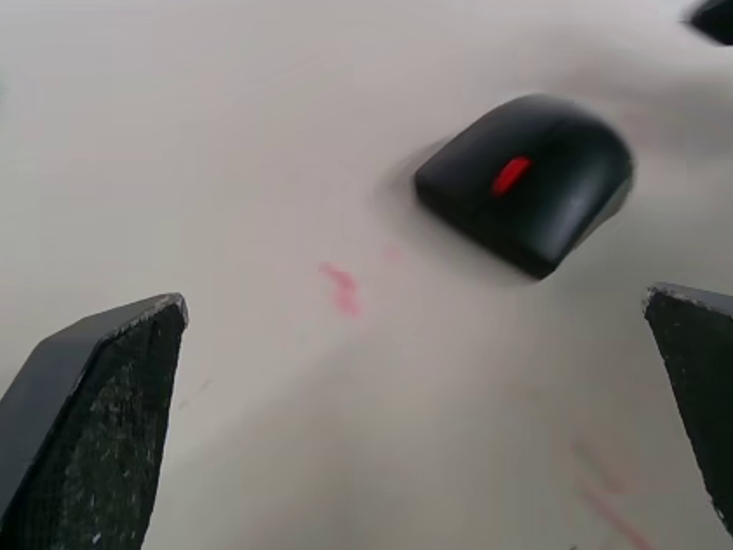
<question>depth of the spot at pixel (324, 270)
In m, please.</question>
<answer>I'd estimate 0.201 m.</answer>
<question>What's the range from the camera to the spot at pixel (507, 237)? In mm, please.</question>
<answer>It's about 222 mm away.</answer>
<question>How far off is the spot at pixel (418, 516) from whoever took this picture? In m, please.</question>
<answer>0.150 m from the camera.</answer>
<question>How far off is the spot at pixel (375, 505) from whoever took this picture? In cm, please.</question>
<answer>14.9 cm.</answer>
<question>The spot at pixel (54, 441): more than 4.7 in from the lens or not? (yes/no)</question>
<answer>No</answer>
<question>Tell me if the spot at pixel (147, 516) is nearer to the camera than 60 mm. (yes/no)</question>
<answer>No</answer>
